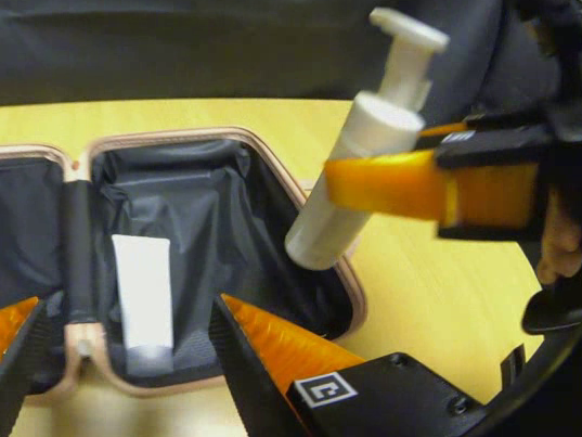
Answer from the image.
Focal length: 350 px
### What is the depth value of the spot at pixel 44,158? A rough figure will do. Write numbers in words.
Two hundred ninety-five millimetres.

### Tell which is farther away: the spot at pixel 139,290 or the spot at pixel 107,1.
The spot at pixel 107,1.

### From this vantage point, how far off is the spot at pixel 332,271? A rough figure will do. Write numbers in words.
Three hundred twenty-one millimetres.

### What's nearer the camera in this picture, the spot at pixel 112,202 or the spot at pixel 149,20?
The spot at pixel 112,202.

### Given 300 millimetres, is the spot at pixel 261,177 nearer the camera than that?
No.

### How far are the spot at pixel 107,1 and the spot at pixel 139,290 from each other? A rough figure will do. Write numbers in words.
Four hundred forty-one millimetres.

